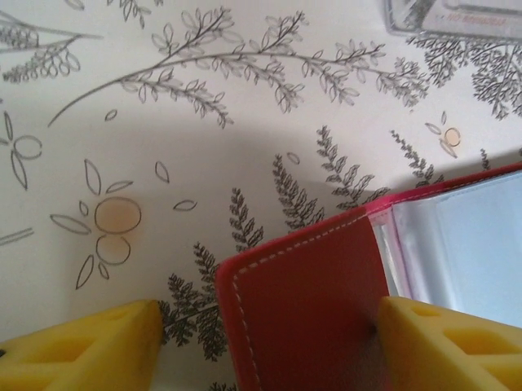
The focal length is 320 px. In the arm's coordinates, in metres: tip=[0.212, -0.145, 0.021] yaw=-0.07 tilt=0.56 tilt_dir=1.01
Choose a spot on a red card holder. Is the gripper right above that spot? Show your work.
Red card holder: pixel (299, 296)
Where the gripper would land: (269, 312)
Gap right in the image ≈ 0.003 m
Gap up in the image ≈ 0.008 m
Image right, in the arm's axes = (cos(yaw), sin(yaw)) = (cos(-0.07), sin(-0.07)) = (0.998, -0.070)
Image up, in the arm's axes = (-sin(yaw), cos(yaw)) = (0.070, 0.998)
Move = gap right × image right + gap up × image up = 0.003 × (0.998, -0.070) + 0.008 × (0.070, 0.998) = (0.004, 0.008) m
Goal = tip + move = (0.212, -0.145) + (0.004, 0.008) = (0.216, -0.137) m
Distance to move = √(0.004² + 0.008²) = 0.009 m
Lined up (within 0.02 m)? 0.009 < 0.02, so yes
